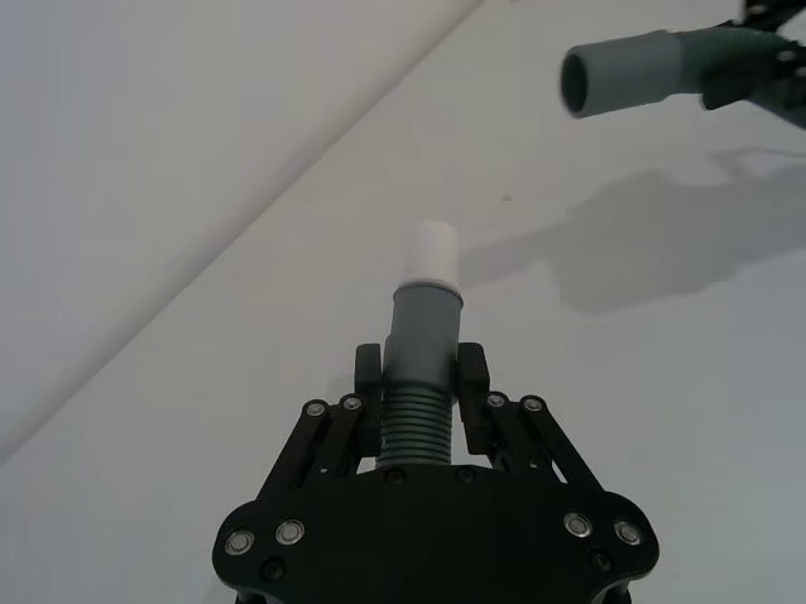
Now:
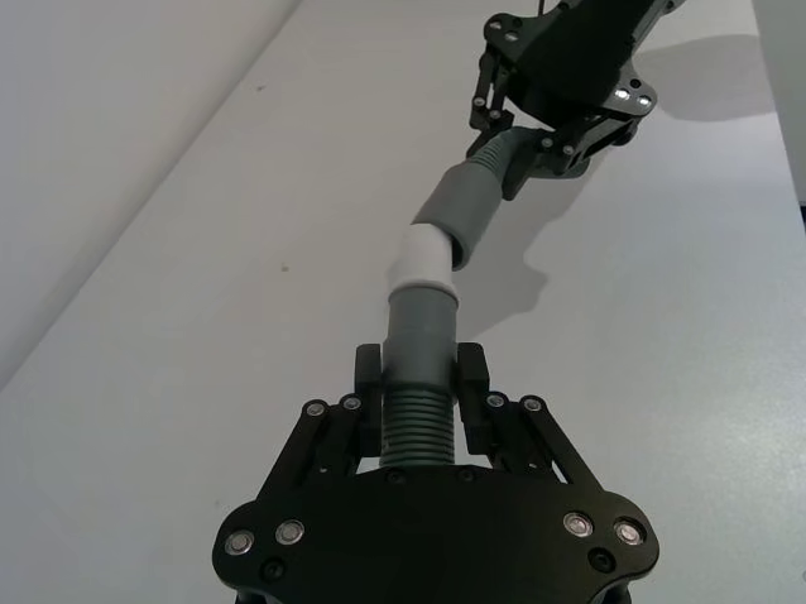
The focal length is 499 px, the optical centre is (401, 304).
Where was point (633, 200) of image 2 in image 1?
out of view
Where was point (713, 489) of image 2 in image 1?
out of view
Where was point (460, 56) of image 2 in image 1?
out of view
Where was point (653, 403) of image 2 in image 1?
out of view
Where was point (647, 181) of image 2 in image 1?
out of view
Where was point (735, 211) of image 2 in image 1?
out of view
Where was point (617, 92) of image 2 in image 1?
out of view
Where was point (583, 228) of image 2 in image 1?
out of view
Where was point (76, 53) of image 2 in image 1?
out of view
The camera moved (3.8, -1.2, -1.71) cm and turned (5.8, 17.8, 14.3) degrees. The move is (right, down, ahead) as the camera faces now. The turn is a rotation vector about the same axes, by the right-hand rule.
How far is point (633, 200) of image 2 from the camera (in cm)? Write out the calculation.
Same point in image 1: out of view, so can't triangulate
Depth ≈ 34.9 cm
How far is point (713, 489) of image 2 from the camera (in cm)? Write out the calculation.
Same point in image 1: out of view, so can't triangulate
Depth ≈ 23.2 cm
